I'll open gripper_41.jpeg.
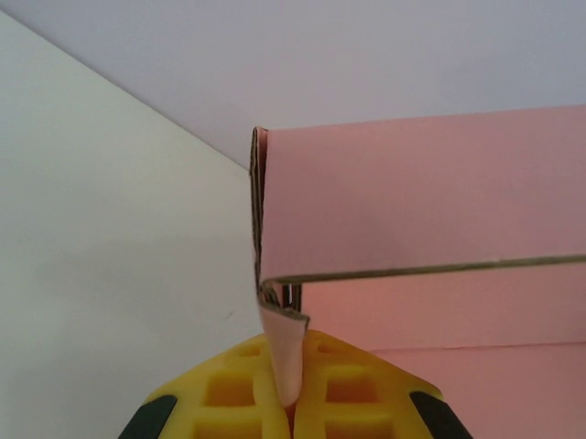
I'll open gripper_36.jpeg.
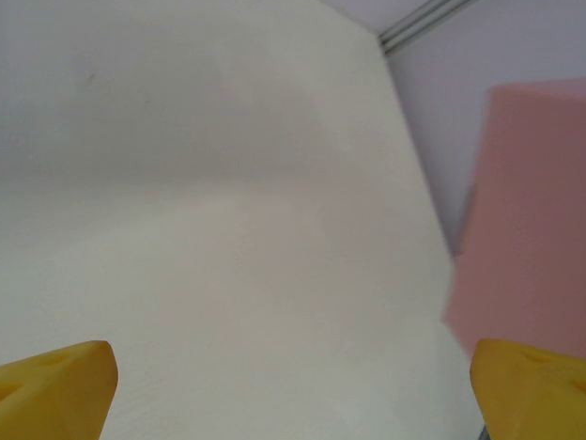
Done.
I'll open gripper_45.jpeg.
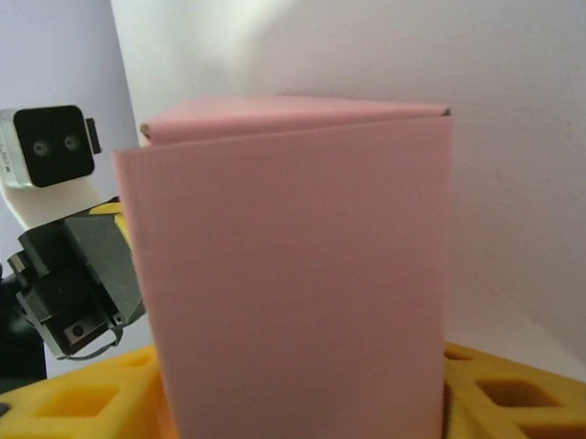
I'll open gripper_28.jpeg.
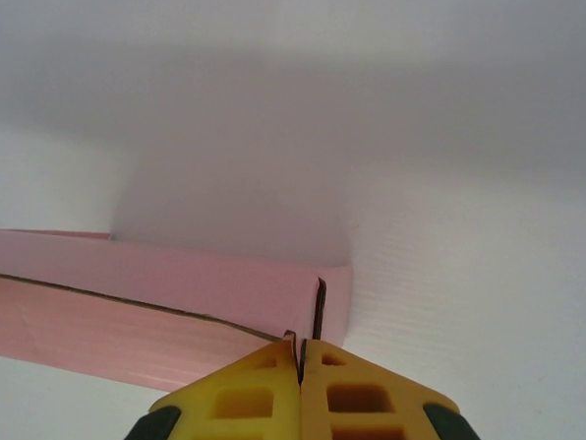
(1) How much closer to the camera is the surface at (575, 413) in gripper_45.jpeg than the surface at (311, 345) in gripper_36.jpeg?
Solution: 0.274 metres
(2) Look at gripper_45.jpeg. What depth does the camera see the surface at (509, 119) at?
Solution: 0.085 metres
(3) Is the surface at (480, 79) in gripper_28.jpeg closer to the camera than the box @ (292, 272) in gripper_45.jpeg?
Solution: No
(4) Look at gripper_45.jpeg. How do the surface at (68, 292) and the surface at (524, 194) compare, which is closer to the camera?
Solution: The surface at (524, 194)
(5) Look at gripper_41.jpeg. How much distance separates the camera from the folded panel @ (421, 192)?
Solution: 0.069 metres
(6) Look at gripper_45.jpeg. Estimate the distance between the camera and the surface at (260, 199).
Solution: 0.055 metres
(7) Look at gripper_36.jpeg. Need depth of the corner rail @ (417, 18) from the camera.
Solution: 0.664 metres
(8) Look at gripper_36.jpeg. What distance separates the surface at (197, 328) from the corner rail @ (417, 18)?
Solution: 0.667 metres
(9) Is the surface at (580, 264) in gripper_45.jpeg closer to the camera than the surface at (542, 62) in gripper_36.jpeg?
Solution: Yes
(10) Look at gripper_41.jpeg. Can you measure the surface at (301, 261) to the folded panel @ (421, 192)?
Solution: 0.028 metres
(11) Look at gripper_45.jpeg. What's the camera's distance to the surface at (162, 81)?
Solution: 0.337 metres
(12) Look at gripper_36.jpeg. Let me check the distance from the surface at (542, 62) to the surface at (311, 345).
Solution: 0.562 metres
